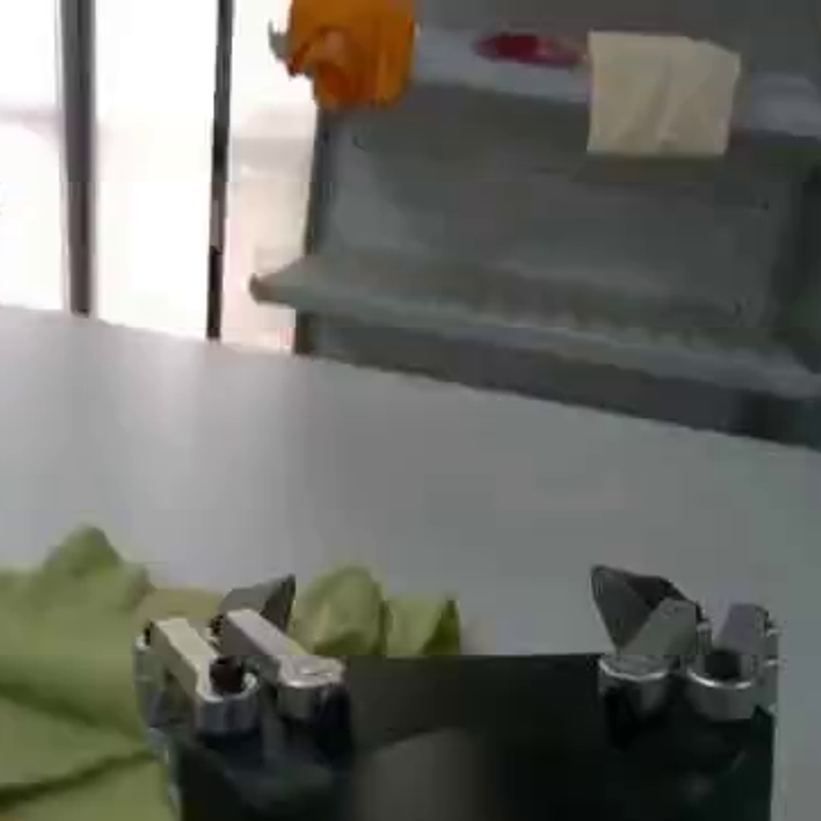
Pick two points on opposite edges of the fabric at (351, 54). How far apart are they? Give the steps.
Real span ≈ 18.1 cm
Endpoints: (287, 54), (410, 54)
Span in pixels = 410 - 287 = 123 px
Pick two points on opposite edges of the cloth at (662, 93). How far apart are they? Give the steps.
Real span ≈ 18.7 cm
Endpoints: (593, 92), (734, 96)
Span in pixels = sqrt((734 - 593)^2 + (96 - 92)^2) = 141 px
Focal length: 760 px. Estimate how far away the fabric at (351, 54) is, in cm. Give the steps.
Distance from the camera = focal length * real span / span in pixels = 760 * 18.1 / 123 = 111.8 cm
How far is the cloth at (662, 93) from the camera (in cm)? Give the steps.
Distance from the camera = focal length * real span / span in pixels = 760 * 18.7 / 141 = 100.8 cm
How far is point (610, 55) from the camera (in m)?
1.014
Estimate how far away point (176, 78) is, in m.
1.699
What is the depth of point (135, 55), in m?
1.703
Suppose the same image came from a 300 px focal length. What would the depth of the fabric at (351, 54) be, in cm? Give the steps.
Distance from the camera = focal length * real span / span in pixels = 300 * 18.1 / 123 = 44.1 cm
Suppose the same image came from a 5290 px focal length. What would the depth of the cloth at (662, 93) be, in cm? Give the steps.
Distance from the camera = focal length * real span / span in pixels = 5290 * 18.7 / 141 = 701.6 cm
